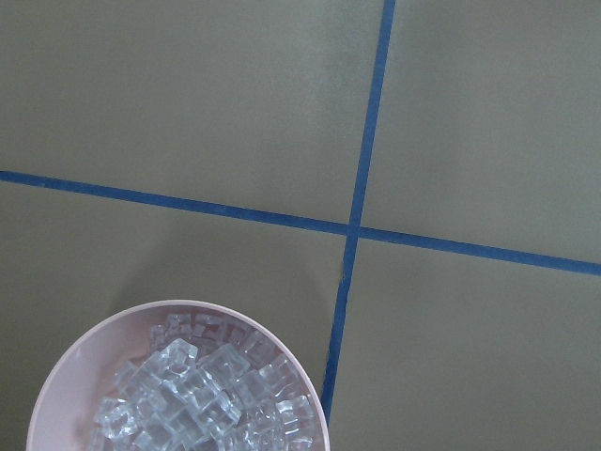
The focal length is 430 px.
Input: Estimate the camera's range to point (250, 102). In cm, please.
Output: I'd say 40.1 centimeters.
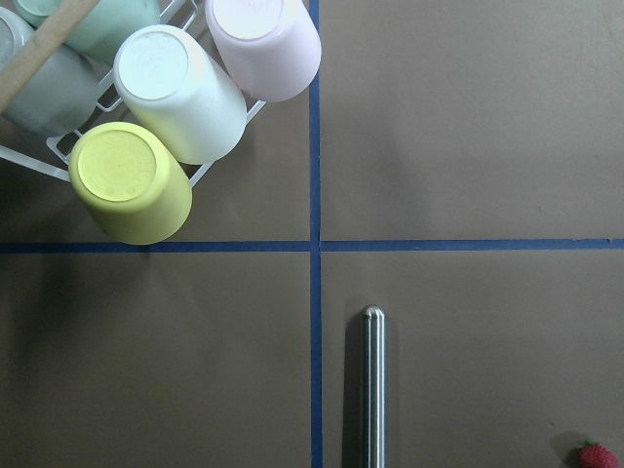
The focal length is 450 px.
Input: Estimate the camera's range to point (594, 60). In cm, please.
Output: I'd say 42.2 centimeters.
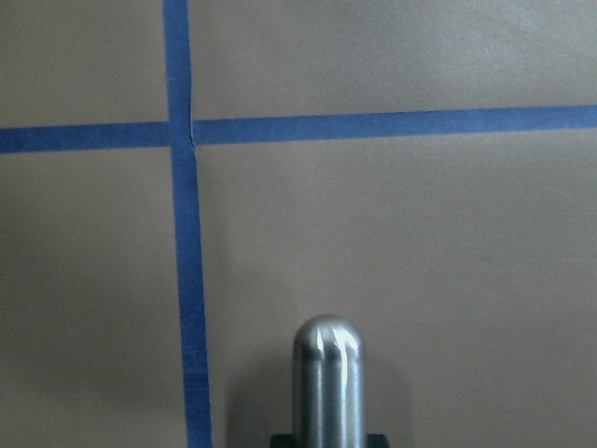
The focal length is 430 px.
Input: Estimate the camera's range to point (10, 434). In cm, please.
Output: I'd say 16.3 centimeters.
